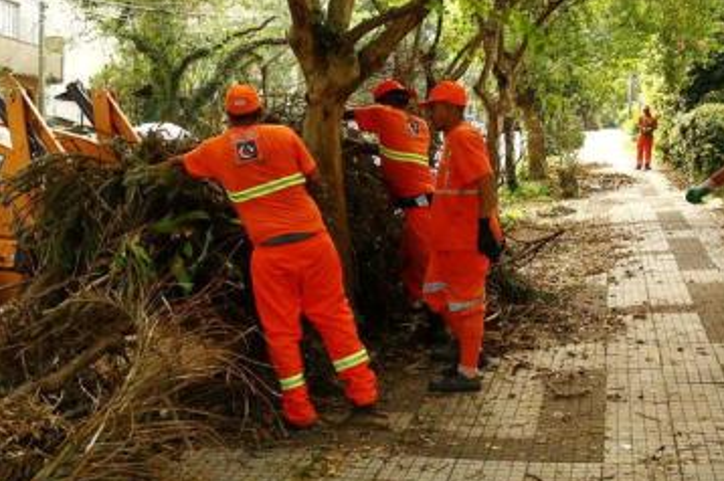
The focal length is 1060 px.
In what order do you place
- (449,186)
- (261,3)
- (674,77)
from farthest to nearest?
1. (261,3)
2. (674,77)
3. (449,186)

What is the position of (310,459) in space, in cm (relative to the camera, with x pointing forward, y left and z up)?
(503, 25, -104)

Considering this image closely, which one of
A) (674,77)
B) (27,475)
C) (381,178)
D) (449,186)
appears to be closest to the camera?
(27,475)

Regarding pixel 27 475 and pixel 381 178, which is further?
pixel 381 178

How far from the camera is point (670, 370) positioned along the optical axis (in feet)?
21.0

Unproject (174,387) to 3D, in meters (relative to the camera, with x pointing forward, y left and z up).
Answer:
(4.77, 0.85, -0.67)

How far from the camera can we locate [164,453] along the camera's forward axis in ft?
15.7

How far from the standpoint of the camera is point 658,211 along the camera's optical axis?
15.6 m

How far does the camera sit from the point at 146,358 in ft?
15.3

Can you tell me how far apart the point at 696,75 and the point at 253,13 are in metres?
14.0

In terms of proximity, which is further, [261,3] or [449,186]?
[261,3]

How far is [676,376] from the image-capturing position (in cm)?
627

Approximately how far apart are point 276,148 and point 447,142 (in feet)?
3.93

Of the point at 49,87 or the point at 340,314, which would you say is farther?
the point at 49,87

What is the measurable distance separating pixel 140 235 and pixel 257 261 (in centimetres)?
63

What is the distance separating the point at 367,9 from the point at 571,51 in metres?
7.83

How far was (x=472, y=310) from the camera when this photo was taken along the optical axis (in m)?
6.21

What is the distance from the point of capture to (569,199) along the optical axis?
19.1 m

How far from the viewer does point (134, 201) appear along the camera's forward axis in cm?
566

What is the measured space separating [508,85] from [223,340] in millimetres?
12838

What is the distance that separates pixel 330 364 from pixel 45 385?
1922 millimetres

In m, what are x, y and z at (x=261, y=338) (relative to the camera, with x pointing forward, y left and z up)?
(5.89, 0.56, -0.55)

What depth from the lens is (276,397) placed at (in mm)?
5697
